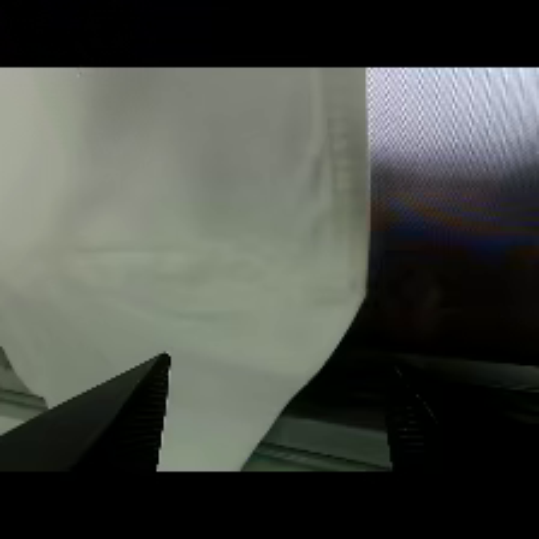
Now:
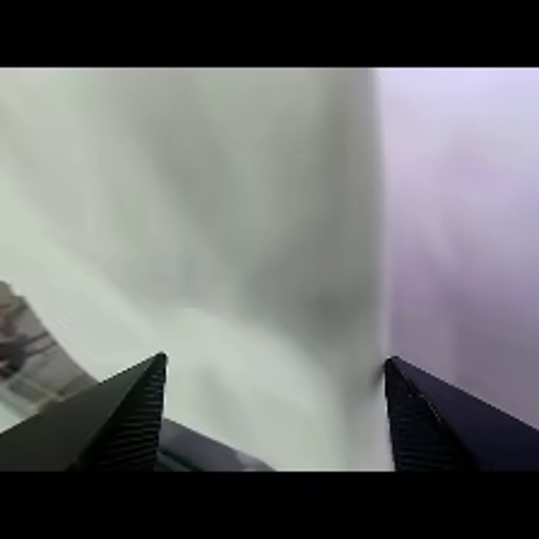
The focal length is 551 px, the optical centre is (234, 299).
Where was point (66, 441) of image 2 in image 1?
on the gripper
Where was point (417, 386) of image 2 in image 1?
on the gripper
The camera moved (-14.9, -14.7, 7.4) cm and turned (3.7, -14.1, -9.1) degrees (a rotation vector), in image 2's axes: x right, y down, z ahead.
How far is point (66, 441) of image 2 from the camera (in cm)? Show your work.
Match in image 1: it moves with the camera, so can't triangulate
Depth by eye ≈ 11.7 cm
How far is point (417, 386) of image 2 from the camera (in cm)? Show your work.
Match in image 1: it moves with the camera, so can't triangulate
Depth by eye ≈ 13.7 cm
